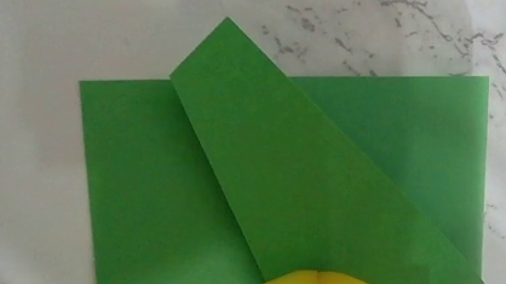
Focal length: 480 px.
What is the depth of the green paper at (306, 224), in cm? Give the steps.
Real size ≈ 3.1 cm
Endpoints: (261, 270), (370, 160)
Size in the image = sqrt((370 - 261)^2 + (270 - 160)^2) = 155 px
Distance = focal length * real size / size in the image = 480 * 3.1 / 155 = 9.6 cm
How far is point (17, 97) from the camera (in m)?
0.067
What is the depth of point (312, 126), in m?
0.091
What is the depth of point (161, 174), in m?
0.080
